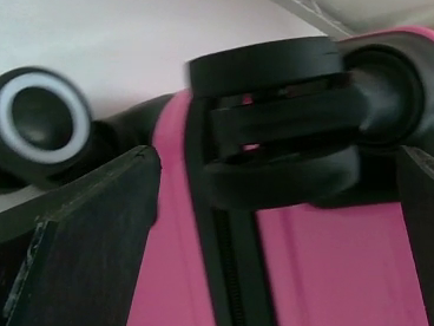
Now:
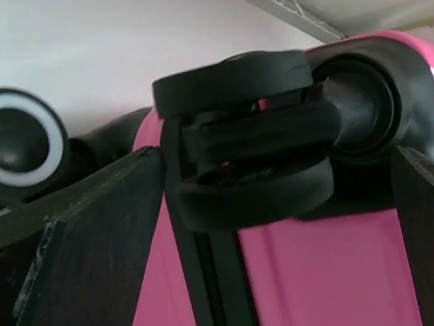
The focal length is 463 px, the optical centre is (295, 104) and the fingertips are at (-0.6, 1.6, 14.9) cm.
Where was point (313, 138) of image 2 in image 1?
[340, 124]
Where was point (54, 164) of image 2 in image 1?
[79, 144]
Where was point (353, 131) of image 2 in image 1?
[379, 120]
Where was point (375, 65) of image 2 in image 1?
[402, 58]
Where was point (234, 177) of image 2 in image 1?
[262, 159]
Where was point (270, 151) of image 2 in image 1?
[298, 134]
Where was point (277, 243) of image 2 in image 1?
[295, 227]
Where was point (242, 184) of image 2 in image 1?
[272, 164]
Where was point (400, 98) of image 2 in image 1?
[424, 92]
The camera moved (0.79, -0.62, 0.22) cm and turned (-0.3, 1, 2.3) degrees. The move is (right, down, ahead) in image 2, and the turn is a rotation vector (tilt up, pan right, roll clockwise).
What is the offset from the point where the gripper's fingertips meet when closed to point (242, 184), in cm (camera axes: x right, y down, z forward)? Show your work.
Same point in image 1: (272, 164)
Lens distortion: small
With the camera's turn undone = (272, 164) rotated by (0.3, -1, -2.3) degrees = (266, 163)
Parallax in x = 266 - 242 = 24 px
Pixels from centre = 266 - 295 = -29 px
Depth = (focal length * move right - pixels from centre * move ahead) / parallax = (463 * 0.79 - (-29) * 0.22) / 24 = (365.77 - (-6.38)) / 24 = 372.15 / 24 = 15.5 cm
Right of the camera = (x - centre x) * depth / focal length = (242 - 295) * 15.5 / 463 = -1.8 cm
Down from the camera = (y - centre y) * depth / focal length = (184 - 104) * 15.5 / 463 = 2.7 cm
From the fingertips = (right, down, depth) - fingertips = (-1.8, 2.7, 15.5) - (-0.6, 1.6, 14.9) = (-1.2, 1.1, 0.6) cm
If I closed now, would that point be between the fingertips? maybe
